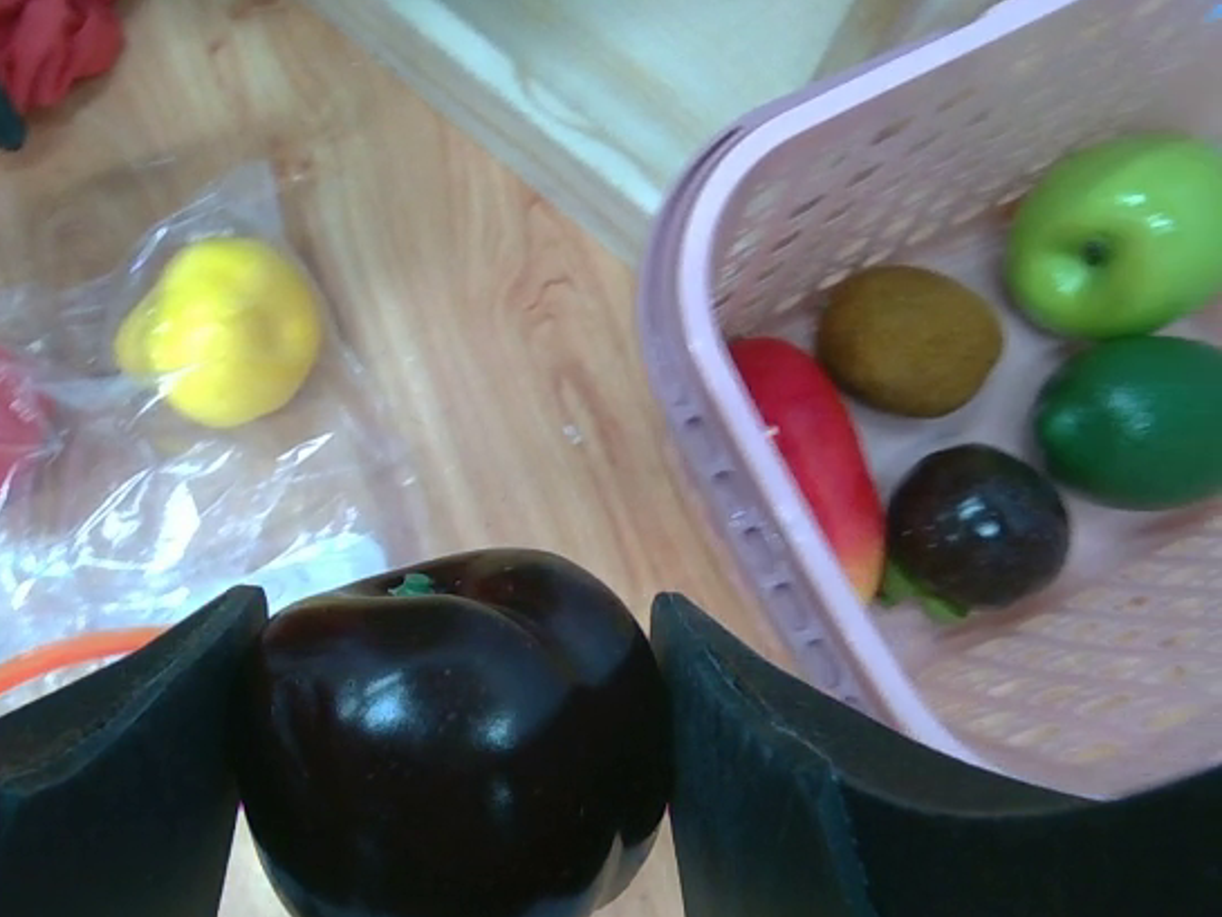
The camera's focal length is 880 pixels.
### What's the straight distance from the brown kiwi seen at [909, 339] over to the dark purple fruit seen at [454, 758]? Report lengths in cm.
30

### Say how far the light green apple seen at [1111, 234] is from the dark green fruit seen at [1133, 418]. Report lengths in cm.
7

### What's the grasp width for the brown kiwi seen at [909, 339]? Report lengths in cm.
7

